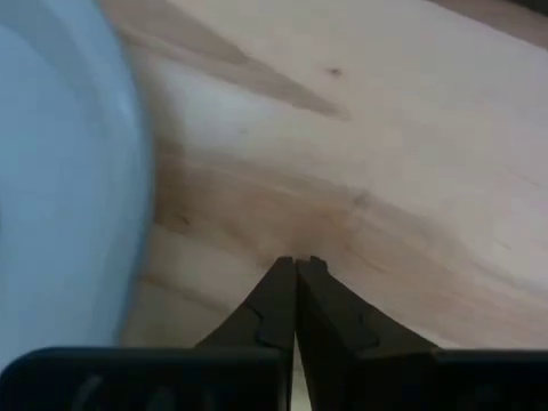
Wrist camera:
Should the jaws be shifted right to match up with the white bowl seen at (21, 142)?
No.
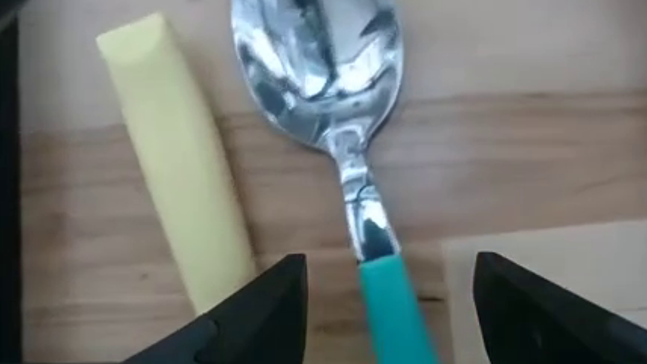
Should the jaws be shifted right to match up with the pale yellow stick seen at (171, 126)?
No.
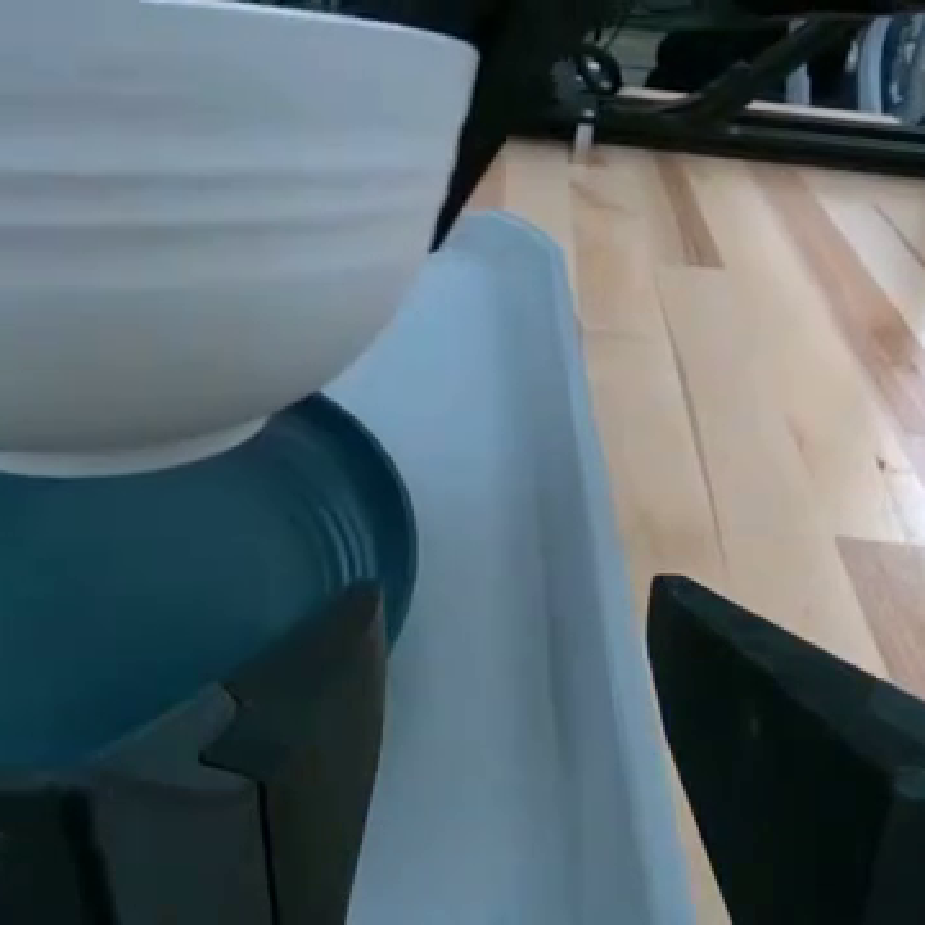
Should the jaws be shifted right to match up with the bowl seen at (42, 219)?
No.
